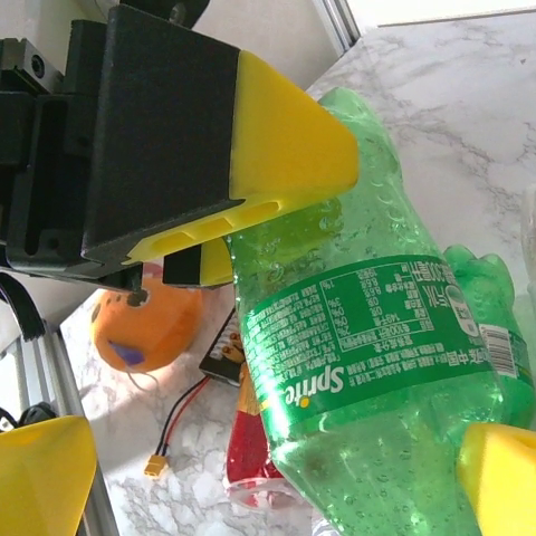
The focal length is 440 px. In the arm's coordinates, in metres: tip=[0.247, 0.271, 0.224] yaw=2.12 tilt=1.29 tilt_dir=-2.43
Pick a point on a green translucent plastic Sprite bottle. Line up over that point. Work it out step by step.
Green translucent plastic Sprite bottle: pixel (389, 335)
Where the gripper would land: (292, 452)
Error right in the image ≈ 0.028 m
Error up in the image ≈ 0.018 m
Image right, in the arm's axes = (cos(yaw), sin(yaw)) = (cos(2.12), sin(2.12)) = (-0.522, 0.853)
Image up, in the arm's axes = (-sin(yaw), cos(yaw)) = (-0.853, -0.522)
Move = error right × image right + error up × image up = 0.028 × (-0.522, 0.853) + 0.018 × (-0.853, -0.522) = (-0.030, 0.014) m
Target = tip + move = (0.247, 0.271) + (-0.030, 0.014) = (0.217, 0.285) m
Distance to move = √((-0.030)² + 0.014²) = 0.033 m
Already lined up (within 0.02 m)? 0.033 ≥ 0.02, so no
